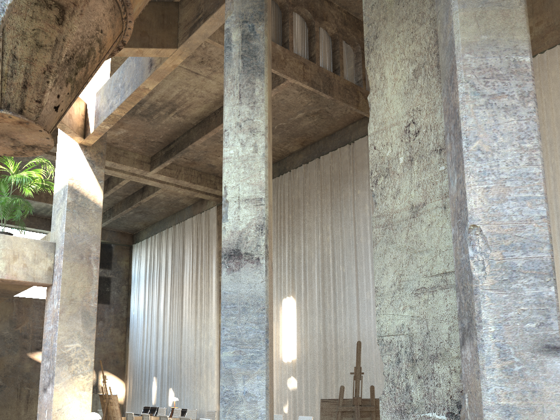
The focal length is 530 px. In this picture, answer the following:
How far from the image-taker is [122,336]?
25832 mm

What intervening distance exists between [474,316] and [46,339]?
7.93m

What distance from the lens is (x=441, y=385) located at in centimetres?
299

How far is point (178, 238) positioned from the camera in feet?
76.0

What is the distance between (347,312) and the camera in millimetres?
14728

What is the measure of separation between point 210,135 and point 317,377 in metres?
7.73

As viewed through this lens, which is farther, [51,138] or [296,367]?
[296,367]

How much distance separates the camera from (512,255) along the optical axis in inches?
85.5

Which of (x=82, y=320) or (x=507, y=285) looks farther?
(x=82, y=320)

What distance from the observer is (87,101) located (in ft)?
31.1

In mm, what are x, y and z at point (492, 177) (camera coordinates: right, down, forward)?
(890, -133, 2284)

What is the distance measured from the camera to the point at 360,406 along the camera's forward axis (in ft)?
17.1

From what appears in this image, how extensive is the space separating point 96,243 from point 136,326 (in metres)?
17.3

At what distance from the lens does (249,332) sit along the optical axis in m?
3.45

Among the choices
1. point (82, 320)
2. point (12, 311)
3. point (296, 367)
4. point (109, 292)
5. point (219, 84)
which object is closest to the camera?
point (82, 320)

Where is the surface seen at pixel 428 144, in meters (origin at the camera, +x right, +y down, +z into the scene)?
(0.94, -0.40, 3.46)

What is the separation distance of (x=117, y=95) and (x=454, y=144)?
661cm

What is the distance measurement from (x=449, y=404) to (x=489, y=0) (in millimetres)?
2068

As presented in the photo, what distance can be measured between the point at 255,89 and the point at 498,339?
2601mm

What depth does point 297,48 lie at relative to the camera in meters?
14.0

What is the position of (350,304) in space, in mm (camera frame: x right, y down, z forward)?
(1973, 2642, 14745)

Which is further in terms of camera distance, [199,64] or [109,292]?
[109,292]

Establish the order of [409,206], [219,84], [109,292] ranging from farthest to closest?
1. [109,292]
2. [219,84]
3. [409,206]
